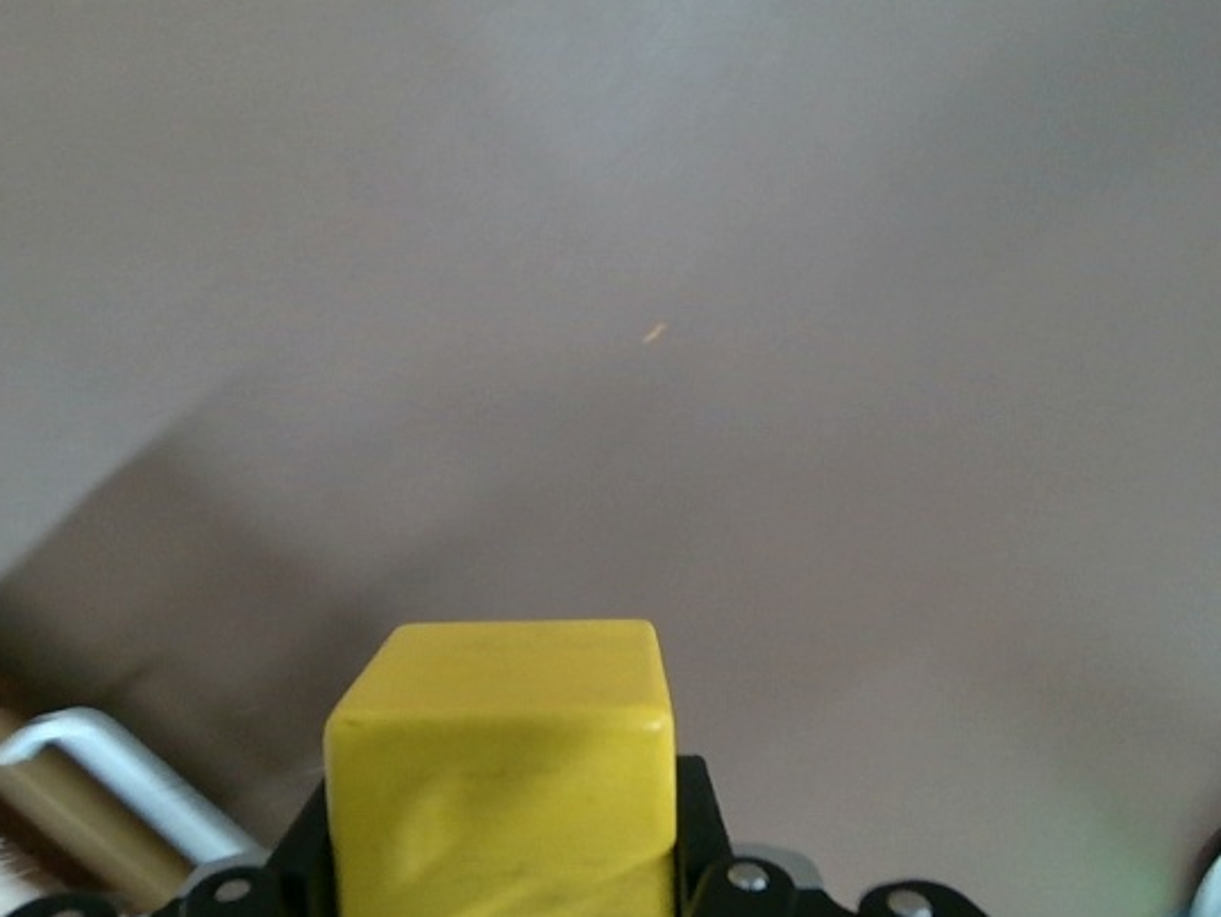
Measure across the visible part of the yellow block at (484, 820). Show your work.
True span: about 5.0 cm
Endpoints: (329, 824), (674, 817)
Span in pixels = sqrt((674 - 329)^2 + (824 - 817)^2) = 345 px
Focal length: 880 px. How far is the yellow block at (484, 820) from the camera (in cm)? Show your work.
Distance = focal length * true span / span in pixels = 880 * 5.0 / 345 = 12.8 cm
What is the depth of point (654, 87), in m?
0.417
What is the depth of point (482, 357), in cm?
45.0
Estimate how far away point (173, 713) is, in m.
0.497
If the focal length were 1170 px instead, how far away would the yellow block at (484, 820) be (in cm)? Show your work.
Distance = focal length * true span / span in pixels = 1170 * 5.0 / 345 = 17.0 cm
